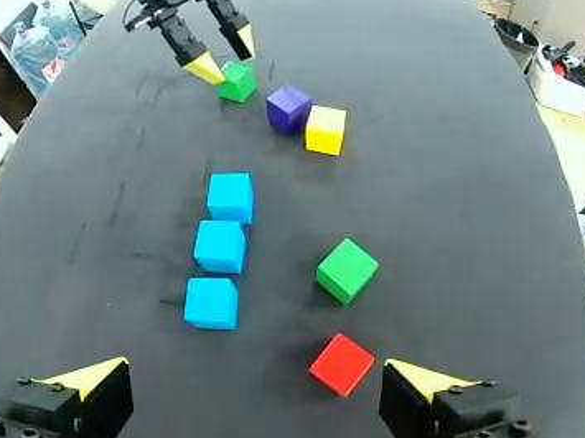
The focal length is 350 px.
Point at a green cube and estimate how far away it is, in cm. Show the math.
Location: (346, 270)
Endpoints: (328, 256), (363, 286)
Size in the image = sqrt((363 - 328)^2 + (286 - 256)^2) = 46 px
True size: about 3.1 cm
Depth = focal length * true size / size in the image = 350 * 3.1 / 46 = 23.6 cm
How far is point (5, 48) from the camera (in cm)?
143.4
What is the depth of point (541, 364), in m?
0.196
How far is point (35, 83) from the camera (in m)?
1.605
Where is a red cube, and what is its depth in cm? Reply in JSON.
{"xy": [343, 363], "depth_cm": 20.1}
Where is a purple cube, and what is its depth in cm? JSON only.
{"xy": [289, 106], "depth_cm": 29.6}
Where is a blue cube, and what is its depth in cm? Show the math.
Location: (211, 303)
Endpoints: (185, 304), (236, 304)
Size in the image = 236 - 185 = 51 px
True size: about 3.5 cm
Depth = focal length * true size / size in the image = 350 * 3.5 / 51 = 24.0 cm
